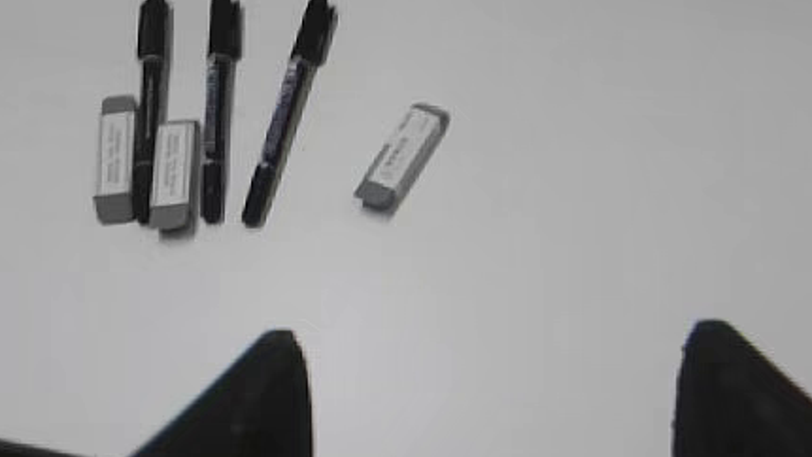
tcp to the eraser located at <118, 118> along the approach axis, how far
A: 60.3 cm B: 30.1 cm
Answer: B
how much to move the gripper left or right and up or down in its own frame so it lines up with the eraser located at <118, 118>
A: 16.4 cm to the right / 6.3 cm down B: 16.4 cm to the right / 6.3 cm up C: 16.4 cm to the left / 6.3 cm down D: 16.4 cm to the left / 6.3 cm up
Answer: C
